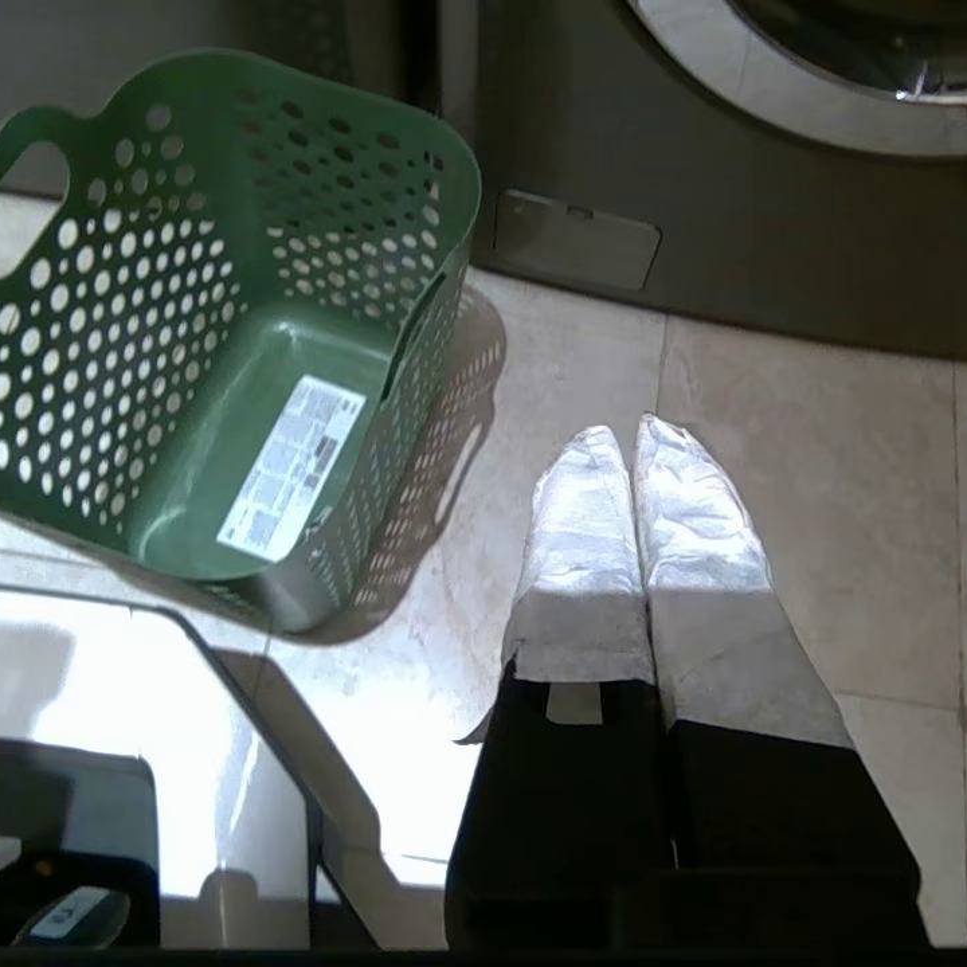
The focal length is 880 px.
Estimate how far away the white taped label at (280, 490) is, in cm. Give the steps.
Physical size ≈ 19.4 cm
Opposite edges: (249, 553), (333, 384)
Size in pixels = √((333 − 249)² + (553 − 384)²) = 189 px
Depth = focal length × physical size ÷ size in pixels = 880 × 19.4 ÷ 189 = 90.3 cm
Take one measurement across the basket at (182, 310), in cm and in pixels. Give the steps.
Physical size ≈ 43.7 cm
Opposite edges: (88, 552), (278, 64)
Size in pixels = √((278 − 88)² + (552 − 64)²) = 524 px
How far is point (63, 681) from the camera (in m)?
0.544
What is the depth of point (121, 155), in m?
0.656
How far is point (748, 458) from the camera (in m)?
0.937
